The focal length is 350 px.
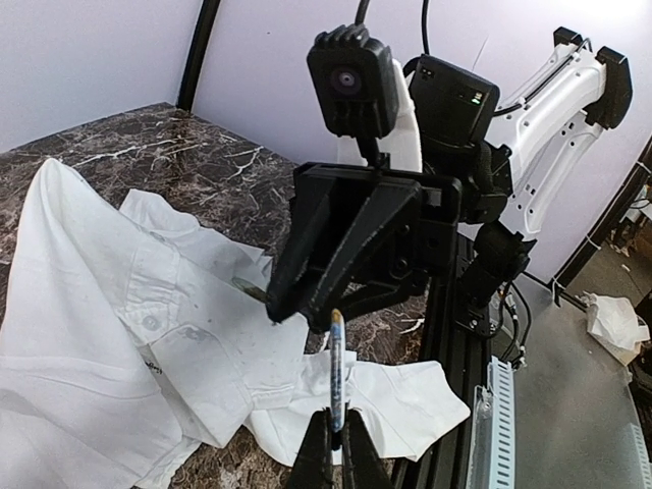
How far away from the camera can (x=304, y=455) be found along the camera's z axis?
0.222ft

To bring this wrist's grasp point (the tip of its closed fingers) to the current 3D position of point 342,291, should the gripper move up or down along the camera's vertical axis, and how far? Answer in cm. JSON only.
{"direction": "up", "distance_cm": 3.4}

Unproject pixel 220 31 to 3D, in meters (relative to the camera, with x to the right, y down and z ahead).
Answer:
(-0.233, -0.497, 0.693)

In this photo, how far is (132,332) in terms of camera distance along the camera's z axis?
0.663ft

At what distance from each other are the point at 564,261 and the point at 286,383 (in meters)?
0.703

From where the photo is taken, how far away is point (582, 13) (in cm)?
41.1

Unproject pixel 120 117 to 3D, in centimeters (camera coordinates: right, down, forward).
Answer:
(-41.5, -26.1, 61.5)

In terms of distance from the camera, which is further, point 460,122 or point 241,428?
point 241,428

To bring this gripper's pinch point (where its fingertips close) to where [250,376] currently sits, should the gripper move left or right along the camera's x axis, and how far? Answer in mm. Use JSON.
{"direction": "left", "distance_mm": 54}

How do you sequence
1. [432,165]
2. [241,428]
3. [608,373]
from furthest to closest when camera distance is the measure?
1. [608,373]
2. [241,428]
3. [432,165]

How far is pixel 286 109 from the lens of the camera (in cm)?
72.8

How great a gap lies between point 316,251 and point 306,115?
2.016 ft

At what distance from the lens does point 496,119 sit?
291 mm

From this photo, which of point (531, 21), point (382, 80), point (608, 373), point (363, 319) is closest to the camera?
point (382, 80)

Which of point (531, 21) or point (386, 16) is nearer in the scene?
point (531, 21)

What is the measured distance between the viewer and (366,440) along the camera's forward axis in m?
0.073

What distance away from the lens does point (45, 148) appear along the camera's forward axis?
0.450 metres

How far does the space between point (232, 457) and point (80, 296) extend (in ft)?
0.584

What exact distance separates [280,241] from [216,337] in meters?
0.274

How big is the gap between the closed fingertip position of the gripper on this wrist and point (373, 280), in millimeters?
99

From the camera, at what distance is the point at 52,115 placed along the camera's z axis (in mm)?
468

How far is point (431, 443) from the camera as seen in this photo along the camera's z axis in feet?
0.991

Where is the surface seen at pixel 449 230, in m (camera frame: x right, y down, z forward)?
(0.071, -0.007, 0.182)

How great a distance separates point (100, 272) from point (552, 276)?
83.9 centimetres

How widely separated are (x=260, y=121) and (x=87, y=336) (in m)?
0.688

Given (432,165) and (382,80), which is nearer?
(382,80)

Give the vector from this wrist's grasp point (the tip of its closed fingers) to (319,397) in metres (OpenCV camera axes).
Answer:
(-0.003, 0.088, 0.209)
